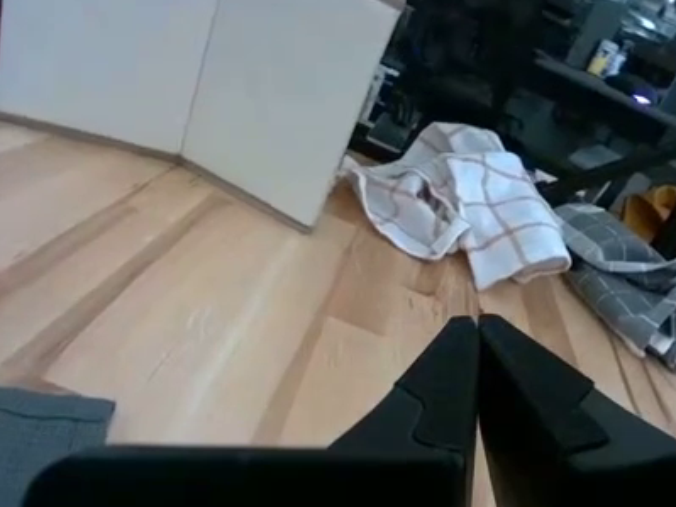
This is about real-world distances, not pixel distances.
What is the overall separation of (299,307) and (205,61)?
0.23 meters

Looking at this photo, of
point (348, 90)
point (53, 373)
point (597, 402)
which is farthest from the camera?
point (348, 90)

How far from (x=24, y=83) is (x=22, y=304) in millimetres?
249

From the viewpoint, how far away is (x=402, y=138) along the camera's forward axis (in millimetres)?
837

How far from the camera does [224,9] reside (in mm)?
453

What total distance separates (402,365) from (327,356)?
0.190 feet

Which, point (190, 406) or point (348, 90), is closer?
point (190, 406)

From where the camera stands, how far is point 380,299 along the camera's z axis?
0.46 meters

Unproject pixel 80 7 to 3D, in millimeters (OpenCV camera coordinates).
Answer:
(-197, -190, 448)

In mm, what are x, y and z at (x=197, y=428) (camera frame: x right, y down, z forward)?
(-66, 84, 275)

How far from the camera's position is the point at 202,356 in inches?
12.61

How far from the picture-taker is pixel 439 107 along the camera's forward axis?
735 mm

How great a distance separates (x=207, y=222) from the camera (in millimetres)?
452

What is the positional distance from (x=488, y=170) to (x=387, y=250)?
0.21 m

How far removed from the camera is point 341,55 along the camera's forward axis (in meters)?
0.45

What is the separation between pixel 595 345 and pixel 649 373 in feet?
0.20

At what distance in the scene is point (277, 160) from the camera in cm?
49.0

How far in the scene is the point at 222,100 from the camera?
484 mm

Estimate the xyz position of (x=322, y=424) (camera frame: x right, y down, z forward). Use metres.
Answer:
(-0.007, 0.094, 0.307)

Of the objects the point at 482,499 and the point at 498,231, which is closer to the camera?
the point at 482,499

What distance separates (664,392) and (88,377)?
1.652ft

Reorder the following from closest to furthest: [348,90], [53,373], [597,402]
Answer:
[597,402]
[53,373]
[348,90]

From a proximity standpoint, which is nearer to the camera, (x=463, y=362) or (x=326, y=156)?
(x=463, y=362)
